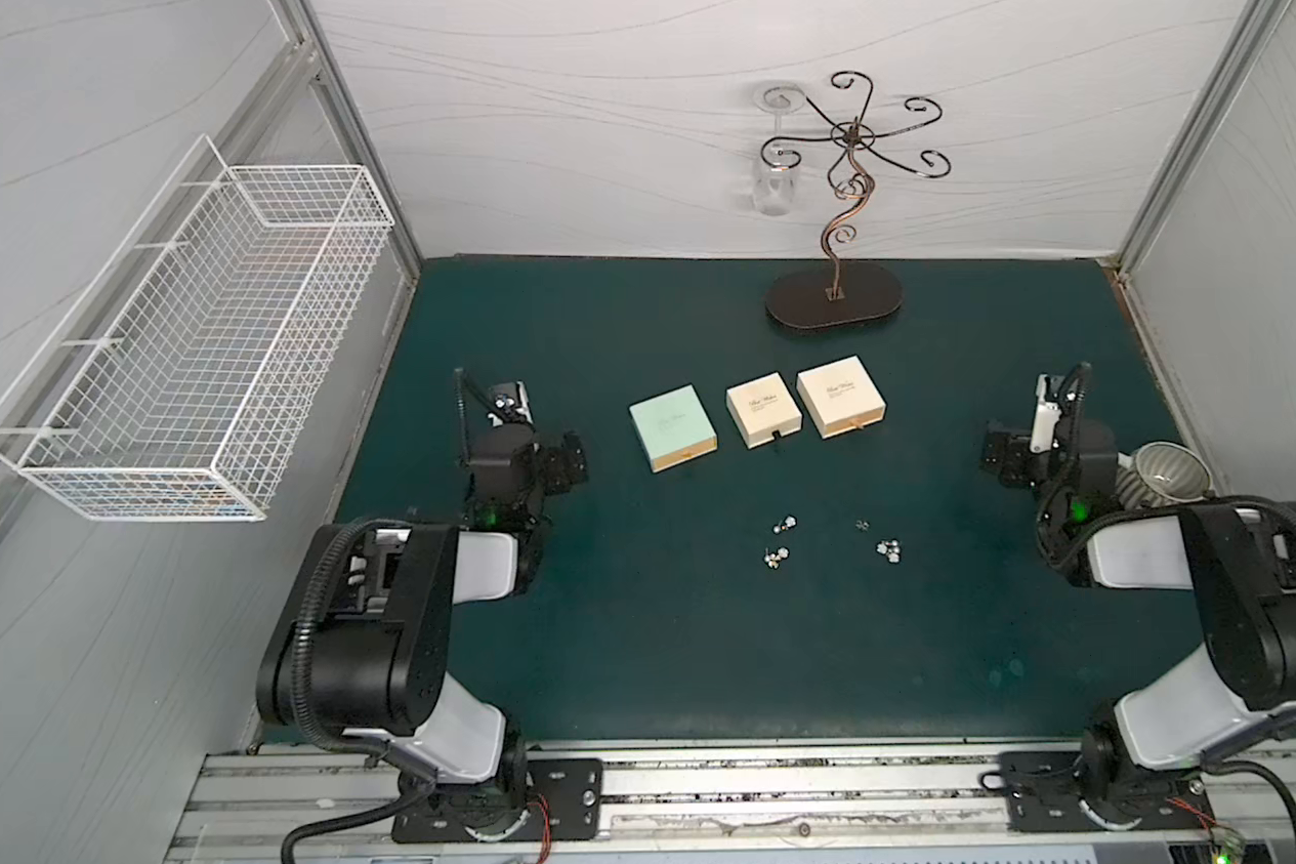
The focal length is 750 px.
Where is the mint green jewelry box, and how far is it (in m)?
(673, 427), 0.998 m
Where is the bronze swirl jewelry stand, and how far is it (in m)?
(855, 164), 0.988 m
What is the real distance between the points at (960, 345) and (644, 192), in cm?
54.6
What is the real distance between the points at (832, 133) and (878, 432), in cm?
40.5
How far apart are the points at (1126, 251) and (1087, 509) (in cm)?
65.0
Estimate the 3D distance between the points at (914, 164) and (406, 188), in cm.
77.5
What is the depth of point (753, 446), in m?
1.003
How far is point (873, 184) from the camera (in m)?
0.978
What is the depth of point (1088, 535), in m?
0.691
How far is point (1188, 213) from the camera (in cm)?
113.1
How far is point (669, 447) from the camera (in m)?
0.974
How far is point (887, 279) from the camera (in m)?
1.204
